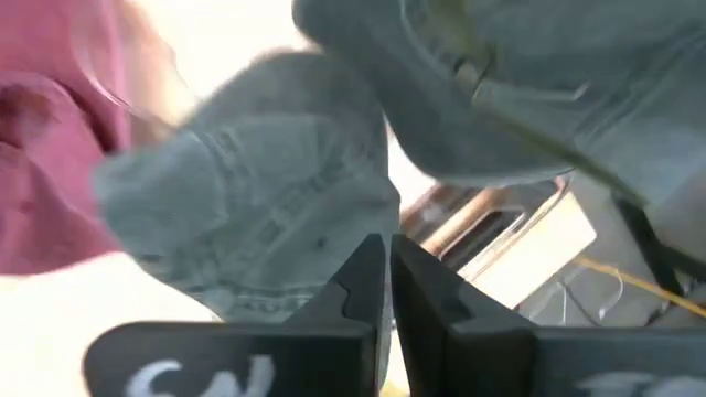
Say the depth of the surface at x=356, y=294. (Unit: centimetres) The surface at x=356, y=294 has a depth from the camera of 6.8 cm.
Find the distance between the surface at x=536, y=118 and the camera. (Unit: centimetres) The z-distance from the camera to the surface at x=536, y=118 is 17.9 cm.
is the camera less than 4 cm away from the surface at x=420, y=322 no
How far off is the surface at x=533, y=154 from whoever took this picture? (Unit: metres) Relative to the camera, the surface at x=533, y=154 sits at a depth of 0.191 m.
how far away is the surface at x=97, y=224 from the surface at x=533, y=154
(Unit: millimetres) The real-world distance between the surface at x=533, y=154 and the surface at x=97, y=224 is approximately 281 mm.
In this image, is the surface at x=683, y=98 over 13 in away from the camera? no
